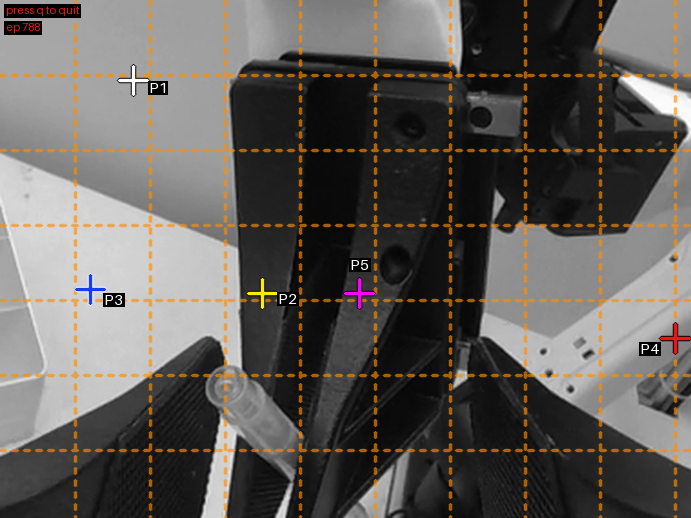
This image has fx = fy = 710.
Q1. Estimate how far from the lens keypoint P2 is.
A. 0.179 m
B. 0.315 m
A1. A.

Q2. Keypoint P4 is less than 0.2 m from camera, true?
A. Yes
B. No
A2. B.

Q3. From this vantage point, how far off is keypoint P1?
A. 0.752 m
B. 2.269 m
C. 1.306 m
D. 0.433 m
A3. A.

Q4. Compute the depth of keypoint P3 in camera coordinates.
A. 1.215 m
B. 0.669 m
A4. B.

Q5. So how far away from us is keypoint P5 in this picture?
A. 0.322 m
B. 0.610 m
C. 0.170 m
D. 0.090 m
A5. C.

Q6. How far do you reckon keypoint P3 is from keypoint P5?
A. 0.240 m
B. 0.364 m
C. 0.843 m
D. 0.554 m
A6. D.

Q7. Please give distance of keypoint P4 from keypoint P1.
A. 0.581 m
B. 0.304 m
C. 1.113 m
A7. A.

